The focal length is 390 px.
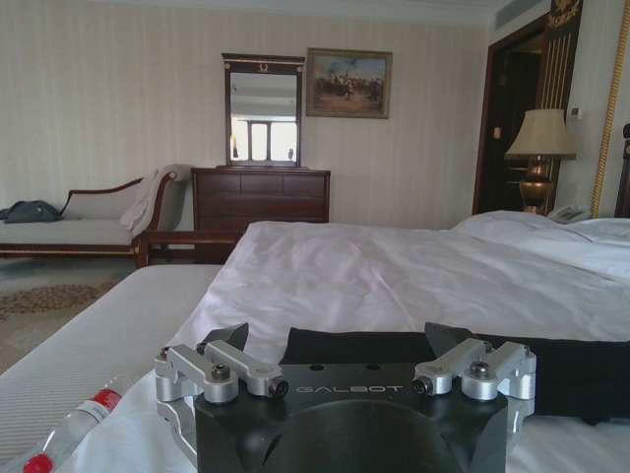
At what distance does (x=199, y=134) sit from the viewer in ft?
11.829

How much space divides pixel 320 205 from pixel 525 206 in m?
1.583

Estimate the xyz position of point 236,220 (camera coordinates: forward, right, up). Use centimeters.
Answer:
(331.7, -68.6, 18.1)

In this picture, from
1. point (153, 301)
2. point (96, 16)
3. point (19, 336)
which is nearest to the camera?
point (153, 301)

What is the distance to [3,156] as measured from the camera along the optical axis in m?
3.464

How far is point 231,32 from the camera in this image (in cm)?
347.6

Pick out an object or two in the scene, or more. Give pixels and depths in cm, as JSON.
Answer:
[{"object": "dark cloth", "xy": [394, 347], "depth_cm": 57.5}]

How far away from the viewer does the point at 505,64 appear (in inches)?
141.68

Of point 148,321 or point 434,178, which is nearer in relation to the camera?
point 148,321

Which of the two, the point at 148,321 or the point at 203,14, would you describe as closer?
the point at 148,321

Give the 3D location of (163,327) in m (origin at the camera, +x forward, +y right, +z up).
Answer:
(1.076, -0.426, -0.240)

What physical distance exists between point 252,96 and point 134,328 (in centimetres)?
294.7

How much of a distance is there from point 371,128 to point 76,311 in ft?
9.457

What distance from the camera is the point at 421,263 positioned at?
114.9cm

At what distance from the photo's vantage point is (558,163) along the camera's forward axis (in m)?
2.771

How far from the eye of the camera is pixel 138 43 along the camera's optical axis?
3414 mm

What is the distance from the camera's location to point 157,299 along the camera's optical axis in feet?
4.272

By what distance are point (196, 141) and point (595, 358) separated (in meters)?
3.587
